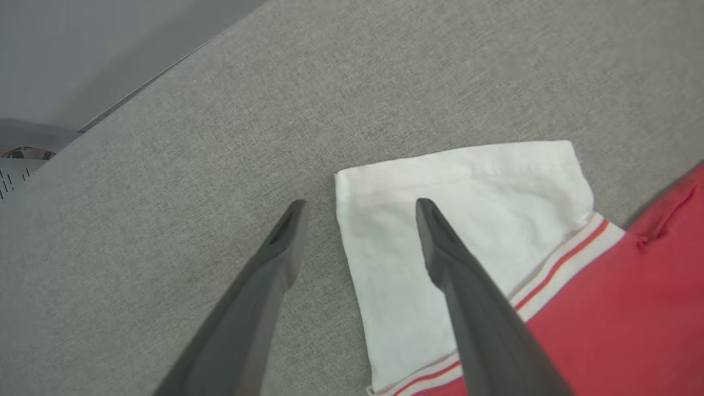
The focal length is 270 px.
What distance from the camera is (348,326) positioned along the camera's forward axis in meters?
0.149

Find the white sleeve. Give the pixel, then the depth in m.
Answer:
[494, 187], 0.145 m

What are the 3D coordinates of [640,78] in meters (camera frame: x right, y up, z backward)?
(0.170, 0.064, -0.148)

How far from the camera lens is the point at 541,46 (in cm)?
15.1

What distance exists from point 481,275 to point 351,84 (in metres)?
0.125

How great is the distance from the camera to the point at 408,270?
147 mm

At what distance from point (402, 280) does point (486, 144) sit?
8.9 cm

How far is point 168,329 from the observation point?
0.504 feet

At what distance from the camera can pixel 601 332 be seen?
0.144 m

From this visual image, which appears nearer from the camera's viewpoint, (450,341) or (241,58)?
(450,341)

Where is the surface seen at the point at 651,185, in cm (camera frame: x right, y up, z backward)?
(17.4, 0.1, -14.6)

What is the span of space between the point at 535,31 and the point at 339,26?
116 millimetres

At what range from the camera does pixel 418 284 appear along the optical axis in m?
0.146

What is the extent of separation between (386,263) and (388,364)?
0.057 m

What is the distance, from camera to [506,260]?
0.143 meters

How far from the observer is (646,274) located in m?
0.143

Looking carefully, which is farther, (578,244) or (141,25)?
(141,25)
